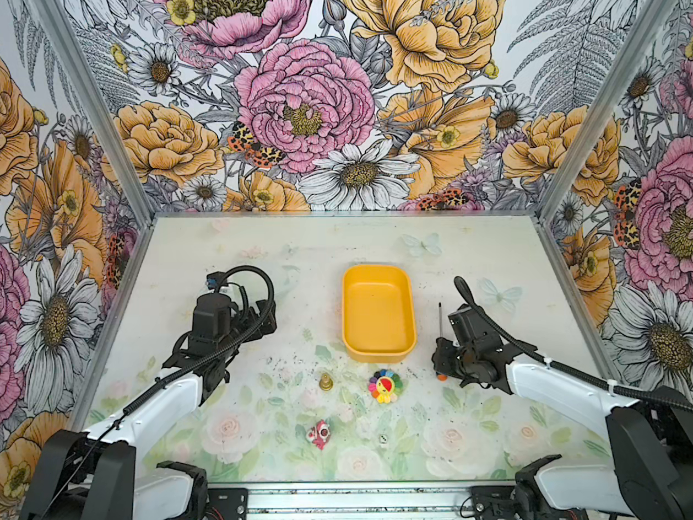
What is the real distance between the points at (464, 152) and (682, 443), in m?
0.810
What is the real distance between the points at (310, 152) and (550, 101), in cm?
60.1
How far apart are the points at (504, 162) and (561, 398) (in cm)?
76.4
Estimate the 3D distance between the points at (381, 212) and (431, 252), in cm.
21.9
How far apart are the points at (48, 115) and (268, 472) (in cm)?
82.9
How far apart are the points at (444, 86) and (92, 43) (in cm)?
78.5
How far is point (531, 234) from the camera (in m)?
1.217
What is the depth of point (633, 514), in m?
0.466
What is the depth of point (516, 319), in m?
1.026
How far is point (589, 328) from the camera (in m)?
1.051
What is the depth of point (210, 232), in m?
1.206
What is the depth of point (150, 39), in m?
0.893
